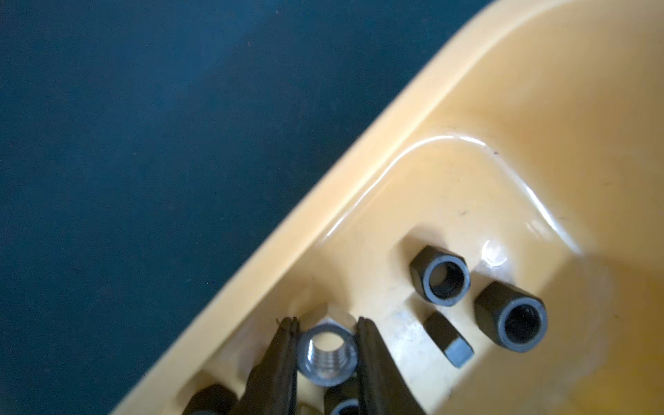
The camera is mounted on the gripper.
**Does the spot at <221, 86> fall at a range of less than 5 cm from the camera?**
No

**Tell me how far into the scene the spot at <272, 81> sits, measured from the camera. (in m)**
0.099 m

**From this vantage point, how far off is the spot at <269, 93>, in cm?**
9.9 cm

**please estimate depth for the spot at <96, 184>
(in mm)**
97 mm

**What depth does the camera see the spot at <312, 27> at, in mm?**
99 mm

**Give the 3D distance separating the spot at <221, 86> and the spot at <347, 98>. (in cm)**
5.3 cm

